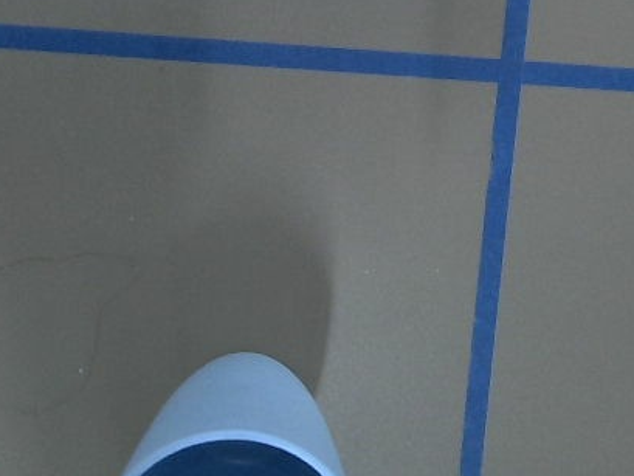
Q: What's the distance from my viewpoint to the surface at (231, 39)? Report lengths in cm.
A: approximately 28.9 centimetres
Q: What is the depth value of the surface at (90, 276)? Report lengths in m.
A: approximately 0.305 metres
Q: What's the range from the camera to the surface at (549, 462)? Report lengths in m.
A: approximately 0.334 metres
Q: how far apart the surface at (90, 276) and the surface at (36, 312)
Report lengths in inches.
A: approximately 1.1 inches
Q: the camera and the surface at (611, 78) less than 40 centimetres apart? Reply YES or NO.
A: YES
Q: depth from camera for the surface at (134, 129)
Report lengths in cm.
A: approximately 29.4 centimetres
